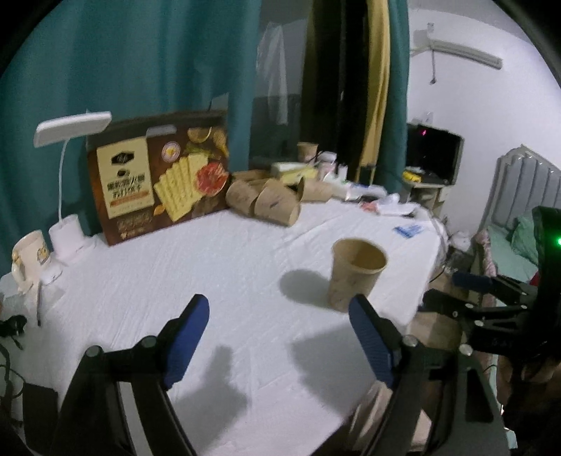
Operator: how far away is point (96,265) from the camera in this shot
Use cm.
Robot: 31.0cm.
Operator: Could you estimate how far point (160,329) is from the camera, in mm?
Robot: 226mm.
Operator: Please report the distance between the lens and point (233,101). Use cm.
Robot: 49.6cm.
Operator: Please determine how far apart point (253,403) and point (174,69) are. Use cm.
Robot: 69.1cm.
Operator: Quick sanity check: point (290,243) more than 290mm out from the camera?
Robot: Yes.
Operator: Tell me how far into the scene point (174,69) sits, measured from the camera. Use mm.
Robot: 384mm.
